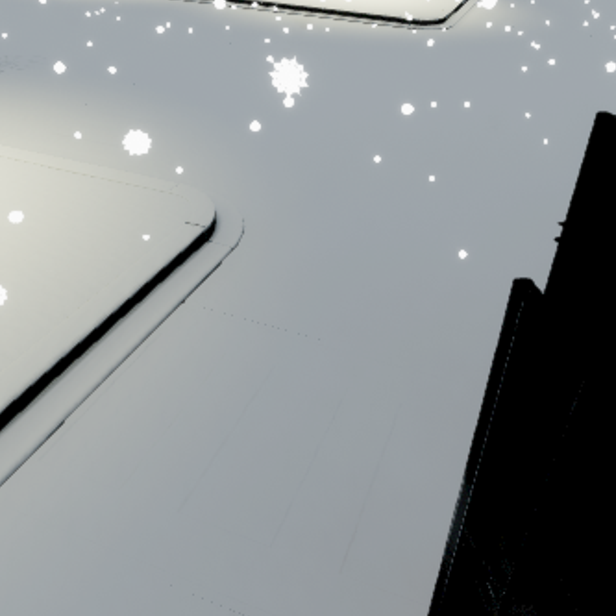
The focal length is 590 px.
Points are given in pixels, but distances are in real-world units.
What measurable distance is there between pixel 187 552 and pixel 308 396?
188 centimetres

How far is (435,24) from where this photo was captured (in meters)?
20.8

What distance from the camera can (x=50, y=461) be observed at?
5.44 m

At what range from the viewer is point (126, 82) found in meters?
14.3

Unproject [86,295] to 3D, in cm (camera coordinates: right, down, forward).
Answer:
(-253, -17, 694)

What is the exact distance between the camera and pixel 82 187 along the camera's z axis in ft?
29.9

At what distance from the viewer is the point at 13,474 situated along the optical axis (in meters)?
5.33

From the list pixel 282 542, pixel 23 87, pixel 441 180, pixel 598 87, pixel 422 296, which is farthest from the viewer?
pixel 598 87

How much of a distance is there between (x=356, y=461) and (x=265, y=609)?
58.2 inches

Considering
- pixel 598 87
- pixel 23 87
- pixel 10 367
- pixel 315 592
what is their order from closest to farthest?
pixel 315 592 < pixel 10 367 < pixel 23 87 < pixel 598 87

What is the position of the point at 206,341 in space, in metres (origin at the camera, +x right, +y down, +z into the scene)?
(-1.12, 0.35, 6.73)

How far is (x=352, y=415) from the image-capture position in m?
5.88

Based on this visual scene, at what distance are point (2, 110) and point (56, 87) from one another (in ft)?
5.60

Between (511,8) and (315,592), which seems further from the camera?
(511,8)

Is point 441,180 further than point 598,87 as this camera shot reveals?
No

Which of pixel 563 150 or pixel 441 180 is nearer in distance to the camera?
pixel 441 180

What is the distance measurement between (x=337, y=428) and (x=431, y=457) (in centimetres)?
92

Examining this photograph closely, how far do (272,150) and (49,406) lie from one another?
685 cm

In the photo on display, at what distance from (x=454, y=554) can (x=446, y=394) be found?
4.04 m

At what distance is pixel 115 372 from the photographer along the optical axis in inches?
248

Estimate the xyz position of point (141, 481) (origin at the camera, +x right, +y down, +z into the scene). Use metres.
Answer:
(-1.41, 1.47, 5.28)

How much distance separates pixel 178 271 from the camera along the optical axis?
303 inches

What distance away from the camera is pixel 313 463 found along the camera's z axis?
5438 mm
